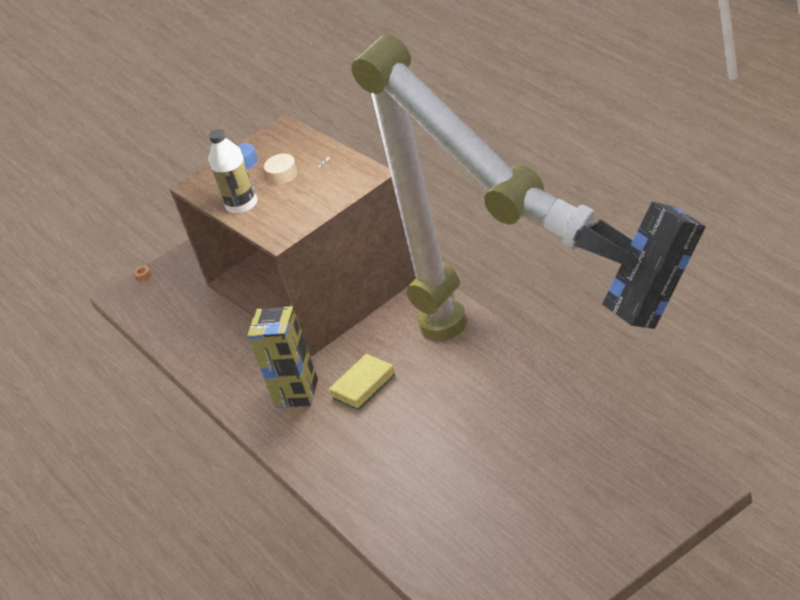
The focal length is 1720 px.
<question>Next: the sponge seen at [362, 382] or the box seen at [655, 266], which is closer to the camera? Reply in plain English.</question>
<answer>I'd say the box.</answer>
<question>Next: point [534, 210] or point [649, 49], which is closer to the camera? Reply in plain English.</question>
<answer>I'd say point [534, 210].</answer>
<question>Next: point [482, 178] or the cylinder seen at [280, 169], which is closer to the camera? Reply in plain English.</question>
<answer>I'd say point [482, 178].</answer>
<question>Next: point [552, 189] or point [551, 522], which is closer to the camera? Reply in plain English.</question>
<answer>I'd say point [551, 522].</answer>
<question>Next: point [317, 48] or the bottle seen at [230, 173], which is closer to the camera? Reply in plain English.</question>
<answer>I'd say the bottle seen at [230, 173].</answer>
<question>Find the distance between point [787, 277] and the camera. Report lengths in feet. Round it. Reply in plain English.</question>
<answer>Depth: 14 feet.</answer>
